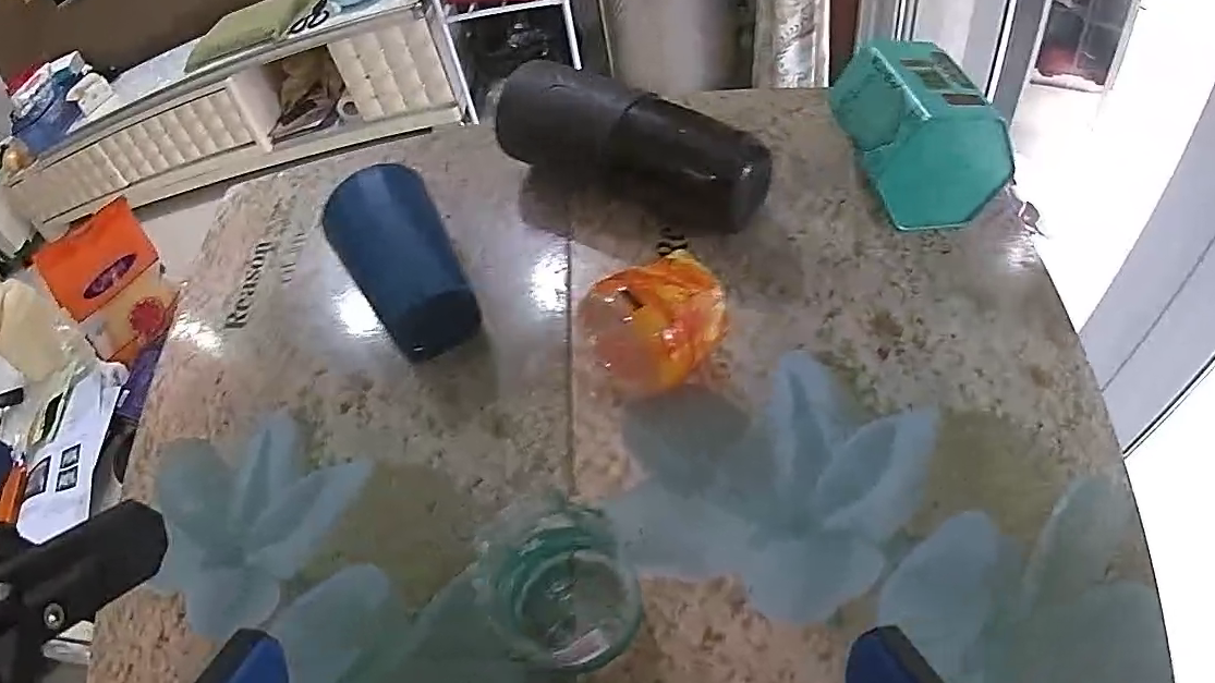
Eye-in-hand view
> Which lies at a shorter distance from the camera: the teal hexagonal cup at x=921, y=135 or the black tumbler at x=635, y=130?
the teal hexagonal cup
> i wonder if the dark blue cup at x=403, y=263 is wider than 10 cm
Write 1 for yes and 0 for no.
0
> distance from the dark blue cup at x=403, y=263 to the teal hexagonal cup at x=921, y=135?
around 30.4 cm
